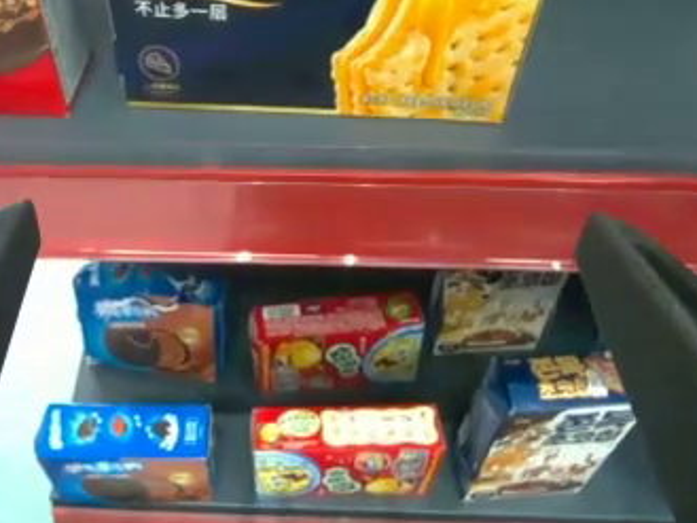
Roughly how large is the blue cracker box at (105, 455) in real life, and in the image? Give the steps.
Real size ≈ 12.9 cm
Opposite edges: (37, 455), (210, 455)
Size in the image = 210 - 37 = 173 px
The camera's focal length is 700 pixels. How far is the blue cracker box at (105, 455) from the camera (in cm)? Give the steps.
Distance from the camera = focal length · real size / size in the image = 700 · 12.9 / 173 = 52.2 cm
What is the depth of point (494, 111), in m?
0.283
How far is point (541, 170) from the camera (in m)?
0.280
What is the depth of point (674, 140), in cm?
28.2
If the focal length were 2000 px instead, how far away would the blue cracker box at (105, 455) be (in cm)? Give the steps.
Distance from the camera = focal length · real size / size in the image = 2000 · 12.9 / 173 = 149.1 cm
